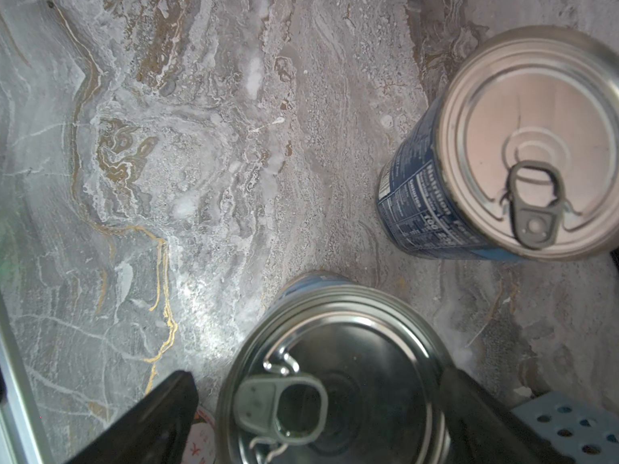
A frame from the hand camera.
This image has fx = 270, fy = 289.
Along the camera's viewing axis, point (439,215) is 11.2 cm out.
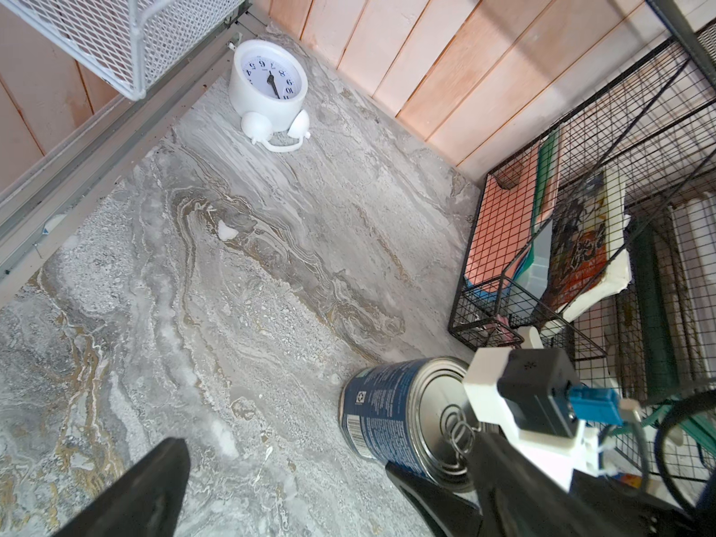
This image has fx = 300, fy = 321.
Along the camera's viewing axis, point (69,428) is 19.3 cm out.
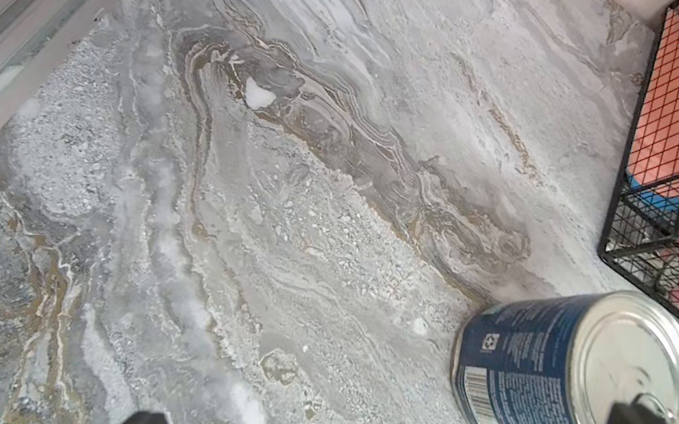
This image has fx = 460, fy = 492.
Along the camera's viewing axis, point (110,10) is 29.3 cm out.
